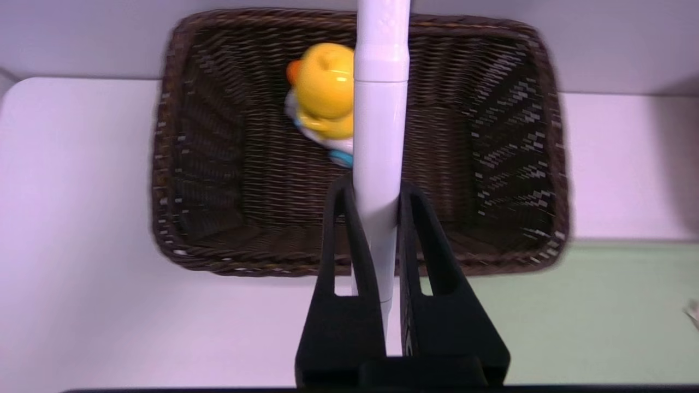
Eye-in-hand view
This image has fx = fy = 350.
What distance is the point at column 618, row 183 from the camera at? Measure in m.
0.373

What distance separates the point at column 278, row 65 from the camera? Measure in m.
0.317

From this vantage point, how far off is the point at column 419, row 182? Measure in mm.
348

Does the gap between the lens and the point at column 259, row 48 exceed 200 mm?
yes

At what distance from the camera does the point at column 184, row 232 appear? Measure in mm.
249

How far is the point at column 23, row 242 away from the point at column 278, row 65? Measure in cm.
30.0

